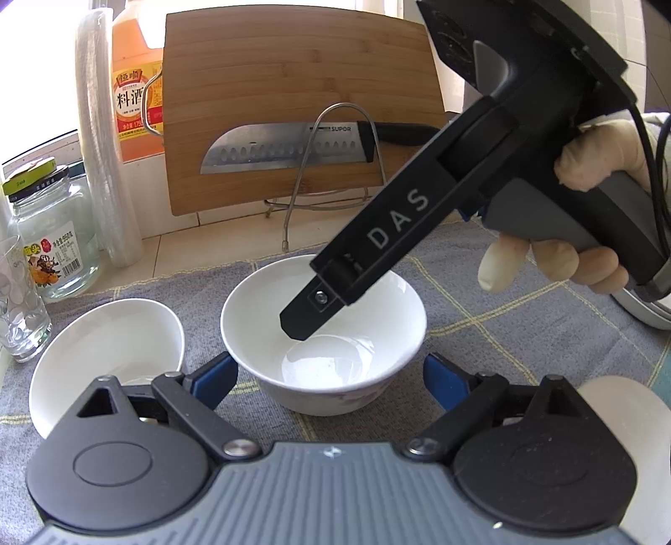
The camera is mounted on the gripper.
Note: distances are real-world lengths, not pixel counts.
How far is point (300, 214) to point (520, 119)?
about 34.5 cm
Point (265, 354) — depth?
about 17.5 cm
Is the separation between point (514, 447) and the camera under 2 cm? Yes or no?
no
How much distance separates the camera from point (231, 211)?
about 39.6 cm
